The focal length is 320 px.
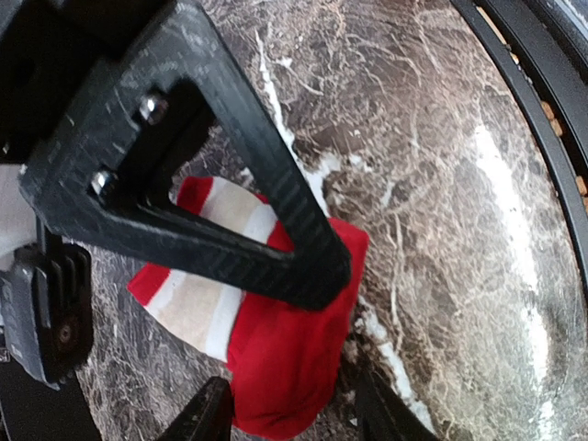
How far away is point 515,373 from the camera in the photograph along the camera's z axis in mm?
85

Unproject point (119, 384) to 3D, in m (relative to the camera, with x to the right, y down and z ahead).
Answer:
(-0.114, 0.111, 0.176)

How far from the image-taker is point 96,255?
215mm

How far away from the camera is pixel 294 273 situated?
76mm

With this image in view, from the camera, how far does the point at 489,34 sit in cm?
11.4

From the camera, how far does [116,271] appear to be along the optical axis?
0.198 metres

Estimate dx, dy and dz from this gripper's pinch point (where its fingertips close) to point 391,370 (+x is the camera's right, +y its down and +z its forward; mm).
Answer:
(38, 3, 15)

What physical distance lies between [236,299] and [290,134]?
8.3 cm

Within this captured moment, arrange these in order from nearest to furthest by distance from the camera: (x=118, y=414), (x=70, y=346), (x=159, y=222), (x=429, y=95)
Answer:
(x=159, y=222) → (x=70, y=346) → (x=429, y=95) → (x=118, y=414)

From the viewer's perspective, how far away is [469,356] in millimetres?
95

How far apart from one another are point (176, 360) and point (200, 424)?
0.342 feet

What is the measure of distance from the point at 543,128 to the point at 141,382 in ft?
0.828

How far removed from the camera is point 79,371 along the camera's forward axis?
0.666 ft

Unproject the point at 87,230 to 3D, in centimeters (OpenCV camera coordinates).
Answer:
(-4.8, 0.2, 6.6)

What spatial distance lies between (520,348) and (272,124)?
113mm

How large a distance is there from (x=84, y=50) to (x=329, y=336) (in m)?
0.095

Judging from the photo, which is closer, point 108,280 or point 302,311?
point 302,311

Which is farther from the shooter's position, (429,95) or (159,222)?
(429,95)

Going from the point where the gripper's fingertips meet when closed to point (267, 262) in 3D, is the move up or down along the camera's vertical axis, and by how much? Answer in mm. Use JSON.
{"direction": "up", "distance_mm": 44}

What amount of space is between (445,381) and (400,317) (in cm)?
3.2

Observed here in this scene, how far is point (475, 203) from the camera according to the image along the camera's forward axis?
4.19 inches

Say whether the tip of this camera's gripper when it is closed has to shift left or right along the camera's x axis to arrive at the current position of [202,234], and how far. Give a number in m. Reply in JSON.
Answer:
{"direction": "left", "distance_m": 0.023}

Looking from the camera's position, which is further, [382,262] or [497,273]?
[382,262]

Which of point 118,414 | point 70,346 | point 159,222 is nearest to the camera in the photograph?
point 159,222

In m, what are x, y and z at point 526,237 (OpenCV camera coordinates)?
(0.090, 0.006, 0.094)

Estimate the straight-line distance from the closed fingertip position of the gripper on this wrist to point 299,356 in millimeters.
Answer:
19

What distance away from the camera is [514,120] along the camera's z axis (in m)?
0.103
